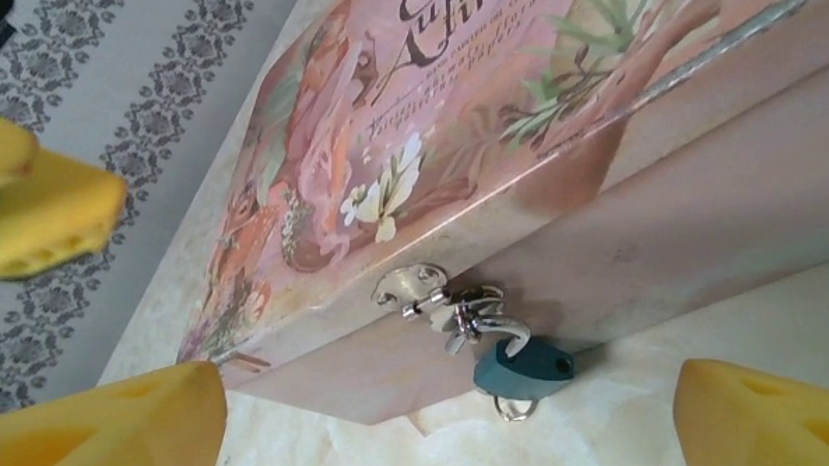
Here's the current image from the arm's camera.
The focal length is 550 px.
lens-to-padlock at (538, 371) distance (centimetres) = 16.5
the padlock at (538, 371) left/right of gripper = right
